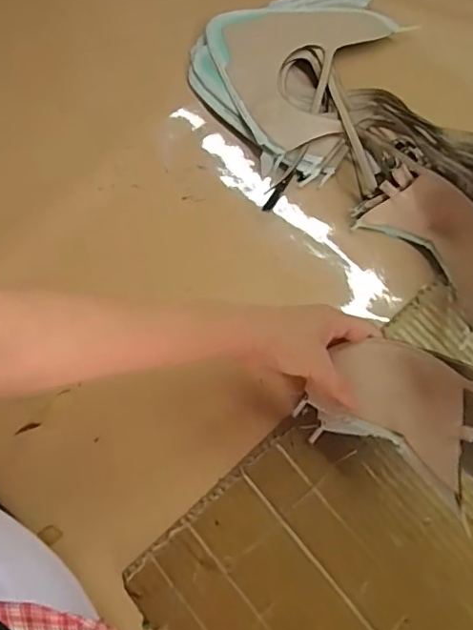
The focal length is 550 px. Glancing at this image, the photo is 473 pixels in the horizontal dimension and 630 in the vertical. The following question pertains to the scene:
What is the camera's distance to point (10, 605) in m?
0.345

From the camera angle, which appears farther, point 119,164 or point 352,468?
point 119,164

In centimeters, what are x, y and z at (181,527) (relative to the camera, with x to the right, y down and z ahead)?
(-4.7, 17.9, 49.0)

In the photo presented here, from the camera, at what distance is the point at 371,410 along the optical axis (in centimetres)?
46.6

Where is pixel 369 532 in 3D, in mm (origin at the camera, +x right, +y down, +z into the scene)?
(112, 183, 500)

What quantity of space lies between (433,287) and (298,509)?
242 mm

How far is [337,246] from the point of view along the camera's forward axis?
0.564m

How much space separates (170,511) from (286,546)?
0.102m

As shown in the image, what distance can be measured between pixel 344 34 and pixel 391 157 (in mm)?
170

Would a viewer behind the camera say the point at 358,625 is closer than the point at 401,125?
Yes

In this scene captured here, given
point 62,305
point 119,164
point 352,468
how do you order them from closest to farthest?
point 62,305 < point 352,468 < point 119,164

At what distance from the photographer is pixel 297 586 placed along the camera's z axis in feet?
1.593

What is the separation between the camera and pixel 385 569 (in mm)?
495

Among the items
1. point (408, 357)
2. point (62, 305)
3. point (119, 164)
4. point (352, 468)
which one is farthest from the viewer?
point (119, 164)

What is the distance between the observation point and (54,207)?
1.806ft

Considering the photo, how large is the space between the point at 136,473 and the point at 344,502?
18.2 cm

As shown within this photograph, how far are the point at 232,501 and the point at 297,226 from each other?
0.877 ft

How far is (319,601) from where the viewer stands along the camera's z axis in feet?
1.592

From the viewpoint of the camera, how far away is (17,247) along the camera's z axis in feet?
1.763

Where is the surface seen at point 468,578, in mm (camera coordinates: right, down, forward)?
(193, 217, 498)

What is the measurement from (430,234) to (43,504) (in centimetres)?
43.1

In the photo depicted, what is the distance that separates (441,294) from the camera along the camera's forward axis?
1.782 feet

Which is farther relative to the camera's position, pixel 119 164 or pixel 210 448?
pixel 119 164
